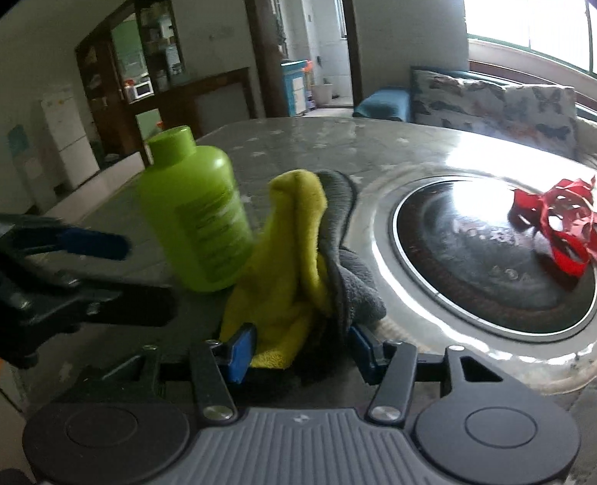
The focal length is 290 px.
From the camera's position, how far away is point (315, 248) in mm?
158

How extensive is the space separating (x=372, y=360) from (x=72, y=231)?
20.3cm

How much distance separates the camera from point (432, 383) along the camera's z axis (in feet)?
0.43

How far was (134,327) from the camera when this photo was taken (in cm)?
19.7

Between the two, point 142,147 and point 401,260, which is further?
point 142,147

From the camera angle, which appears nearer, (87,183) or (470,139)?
(470,139)

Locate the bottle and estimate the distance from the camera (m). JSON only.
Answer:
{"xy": [194, 214], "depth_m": 0.169}

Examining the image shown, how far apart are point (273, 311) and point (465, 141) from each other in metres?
0.46

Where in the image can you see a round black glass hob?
[493,256]

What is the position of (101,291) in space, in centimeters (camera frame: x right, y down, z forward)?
(-7.4, 1.7, 8.8)

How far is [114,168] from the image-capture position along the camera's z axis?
3.27m

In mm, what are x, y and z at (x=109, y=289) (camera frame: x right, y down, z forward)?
(-72, 17, 90)

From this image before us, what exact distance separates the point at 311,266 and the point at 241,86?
2477mm

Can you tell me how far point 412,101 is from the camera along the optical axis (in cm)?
148.0

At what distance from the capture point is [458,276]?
0.20 metres

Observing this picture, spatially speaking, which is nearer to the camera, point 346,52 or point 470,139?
point 470,139

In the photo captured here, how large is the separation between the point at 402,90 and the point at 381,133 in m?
1.38

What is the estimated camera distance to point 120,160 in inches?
138.61

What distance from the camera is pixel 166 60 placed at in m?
2.53
